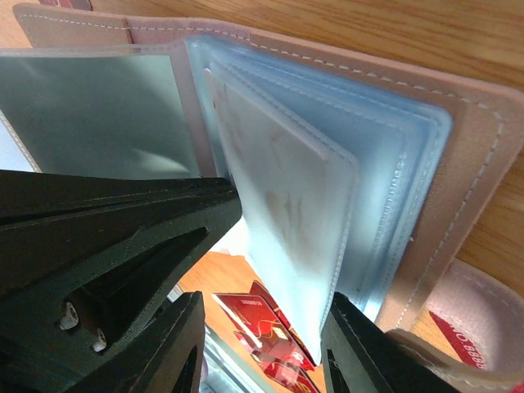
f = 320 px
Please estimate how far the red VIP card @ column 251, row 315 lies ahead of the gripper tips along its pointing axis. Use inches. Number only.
3.2
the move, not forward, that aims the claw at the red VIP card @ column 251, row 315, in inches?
0.3 left and 3.5 down
